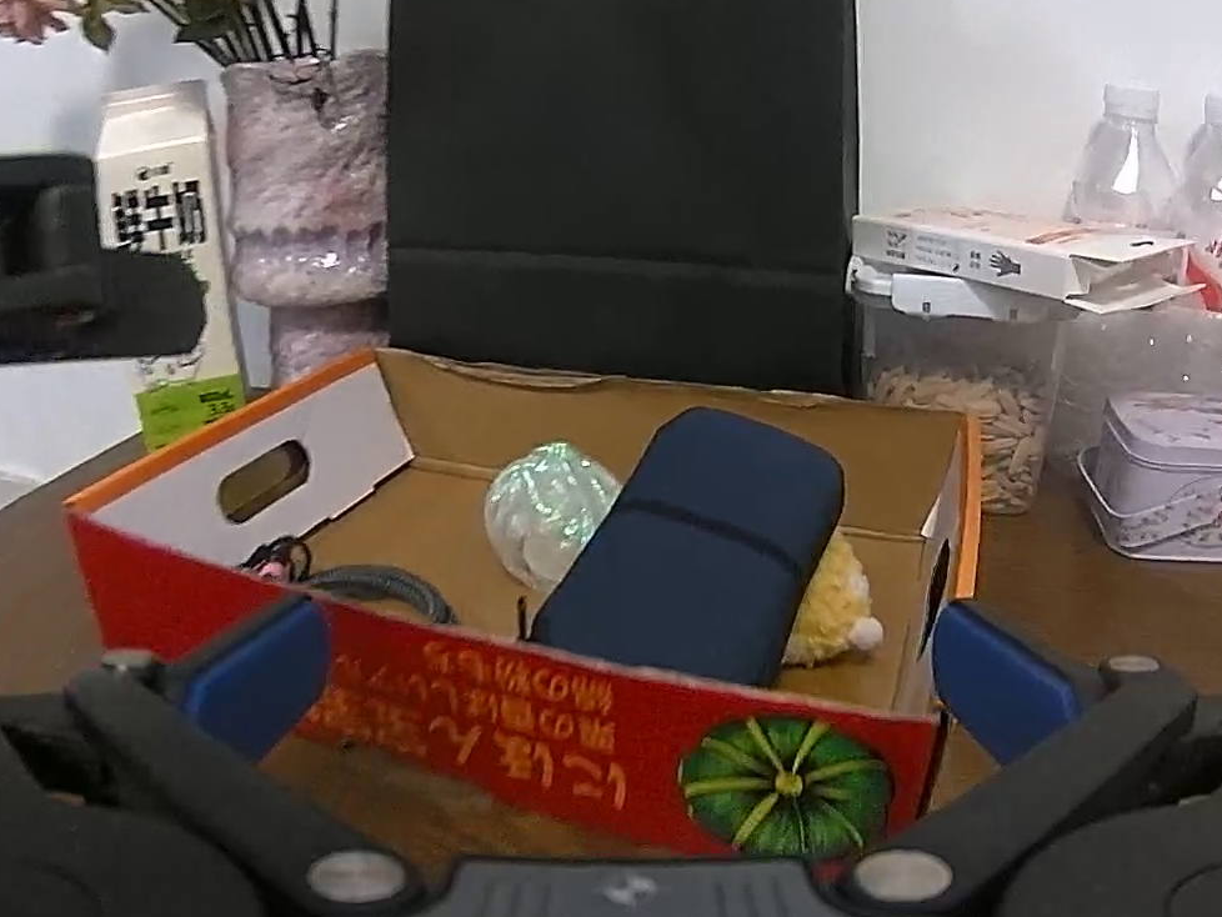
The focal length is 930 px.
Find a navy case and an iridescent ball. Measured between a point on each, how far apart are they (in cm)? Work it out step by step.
Navy case: at (695, 547), depth ≈ 28.8 cm
Iridescent ball: at (551, 504), depth ≈ 38.5 cm
Difference in the image plane ≈ 5.4 cm
Depth difference = 38.5 − 28.8 = 9.7 cm
Distance = √(difference in the image plane² + depth difference²) = √(5.4² + 9.7²) = 11.1 cm
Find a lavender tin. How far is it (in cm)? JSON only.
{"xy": [1201, 485], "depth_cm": 38.9}
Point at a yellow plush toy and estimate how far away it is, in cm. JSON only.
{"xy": [839, 597], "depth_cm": 32.7}
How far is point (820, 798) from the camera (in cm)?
22.9
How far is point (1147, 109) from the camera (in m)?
0.434
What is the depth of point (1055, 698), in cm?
9.4
